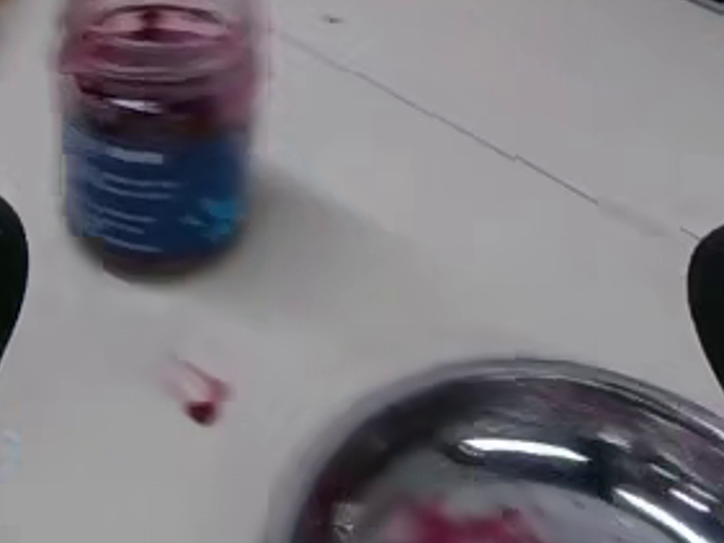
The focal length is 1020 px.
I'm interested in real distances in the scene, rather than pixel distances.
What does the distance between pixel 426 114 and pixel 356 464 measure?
0.553ft

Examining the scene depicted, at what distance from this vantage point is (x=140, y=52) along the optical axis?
24.3 cm

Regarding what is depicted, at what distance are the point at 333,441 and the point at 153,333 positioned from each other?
0.069m

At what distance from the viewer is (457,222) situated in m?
0.333

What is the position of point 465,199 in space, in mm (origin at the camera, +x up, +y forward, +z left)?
(24, 342, -34)

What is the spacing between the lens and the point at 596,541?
0.813 ft

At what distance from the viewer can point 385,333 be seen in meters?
0.294

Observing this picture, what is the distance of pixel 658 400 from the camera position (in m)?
0.260

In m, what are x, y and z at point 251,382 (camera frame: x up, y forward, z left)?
(-0.030, 0.273, 0.030)

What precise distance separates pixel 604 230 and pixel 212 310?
0.134 metres

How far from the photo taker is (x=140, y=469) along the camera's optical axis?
0.815 ft

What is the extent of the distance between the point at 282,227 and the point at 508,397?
9.6 cm

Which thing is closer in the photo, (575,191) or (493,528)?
(493,528)

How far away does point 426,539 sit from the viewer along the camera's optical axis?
242 mm

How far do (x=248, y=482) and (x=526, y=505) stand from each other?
67mm

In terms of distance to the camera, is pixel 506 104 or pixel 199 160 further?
pixel 506 104

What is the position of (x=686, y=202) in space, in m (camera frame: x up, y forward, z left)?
(0.024, 0.357, -0.110)

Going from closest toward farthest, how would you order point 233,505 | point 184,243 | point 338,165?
point 233,505, point 184,243, point 338,165

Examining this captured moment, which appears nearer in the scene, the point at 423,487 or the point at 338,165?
the point at 423,487

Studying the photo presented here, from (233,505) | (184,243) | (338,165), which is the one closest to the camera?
(233,505)

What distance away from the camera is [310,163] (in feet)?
1.127

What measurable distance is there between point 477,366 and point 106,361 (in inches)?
3.84

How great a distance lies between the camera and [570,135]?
37.7cm
